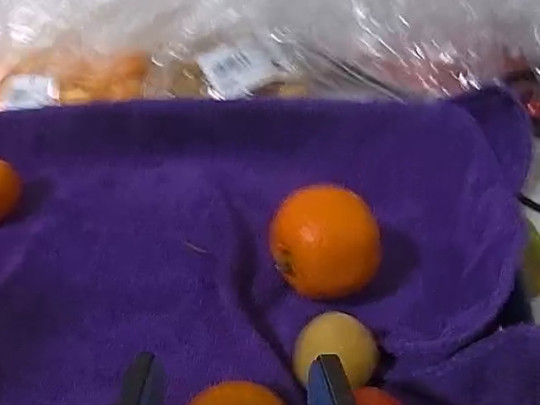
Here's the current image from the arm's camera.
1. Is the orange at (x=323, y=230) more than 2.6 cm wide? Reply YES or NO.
YES
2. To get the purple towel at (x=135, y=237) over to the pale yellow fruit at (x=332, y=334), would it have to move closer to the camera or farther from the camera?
Closer
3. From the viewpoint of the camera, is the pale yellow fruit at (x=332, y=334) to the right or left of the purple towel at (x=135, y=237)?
Right
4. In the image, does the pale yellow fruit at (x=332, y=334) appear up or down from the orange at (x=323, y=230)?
Down
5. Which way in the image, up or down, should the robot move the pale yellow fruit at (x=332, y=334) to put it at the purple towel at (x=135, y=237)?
Up
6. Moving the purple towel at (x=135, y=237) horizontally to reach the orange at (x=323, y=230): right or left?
Right
